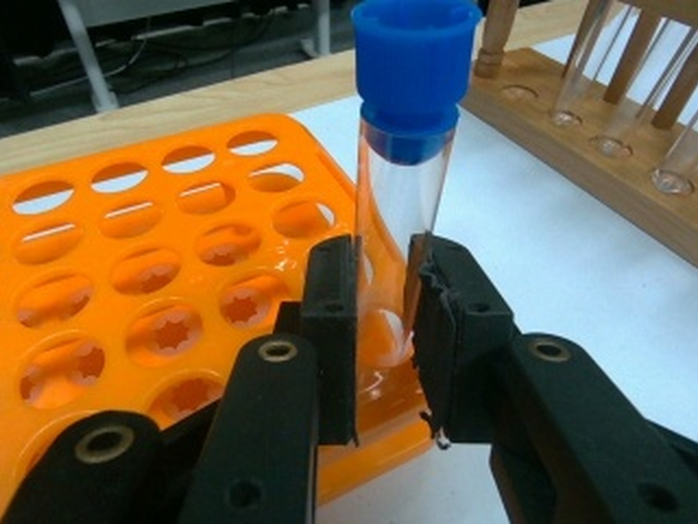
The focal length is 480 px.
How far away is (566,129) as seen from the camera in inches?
9.23

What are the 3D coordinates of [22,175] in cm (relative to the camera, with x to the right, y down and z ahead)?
(-10.3, -2.7, 14.7)

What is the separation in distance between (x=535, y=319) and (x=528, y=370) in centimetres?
11.6

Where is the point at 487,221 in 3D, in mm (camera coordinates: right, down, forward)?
(61, -18, 209)

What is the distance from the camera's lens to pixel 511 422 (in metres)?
0.070

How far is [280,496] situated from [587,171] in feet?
0.723

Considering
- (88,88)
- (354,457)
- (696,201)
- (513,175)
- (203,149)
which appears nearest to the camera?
(354,457)

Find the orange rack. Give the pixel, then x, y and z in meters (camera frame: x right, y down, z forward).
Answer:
(97, 284), at (-0.064, 0.006, 0.119)

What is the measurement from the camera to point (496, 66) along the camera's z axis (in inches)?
10.52

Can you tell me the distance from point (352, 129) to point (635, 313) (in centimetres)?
16.1

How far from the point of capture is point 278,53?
1.771 m

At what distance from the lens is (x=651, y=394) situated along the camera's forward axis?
154 millimetres

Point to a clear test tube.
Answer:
[402,186]

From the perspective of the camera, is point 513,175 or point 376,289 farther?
point 513,175

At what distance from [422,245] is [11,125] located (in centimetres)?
174.4

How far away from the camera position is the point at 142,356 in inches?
4.15

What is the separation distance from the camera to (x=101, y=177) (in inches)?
5.95

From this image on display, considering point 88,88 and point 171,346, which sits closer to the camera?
point 171,346

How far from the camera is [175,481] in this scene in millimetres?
62
